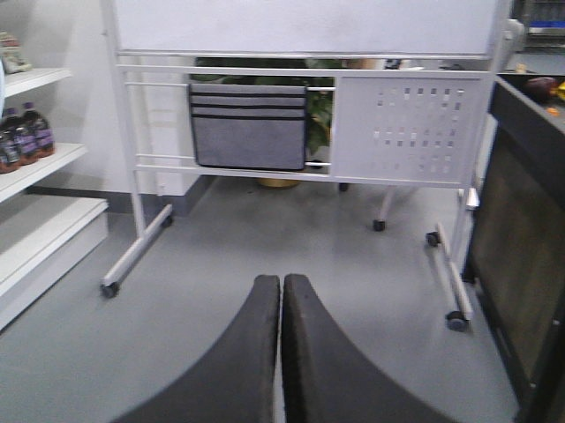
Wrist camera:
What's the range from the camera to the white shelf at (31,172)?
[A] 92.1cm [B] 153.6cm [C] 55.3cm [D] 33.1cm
B
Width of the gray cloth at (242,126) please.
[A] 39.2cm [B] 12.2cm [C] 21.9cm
A
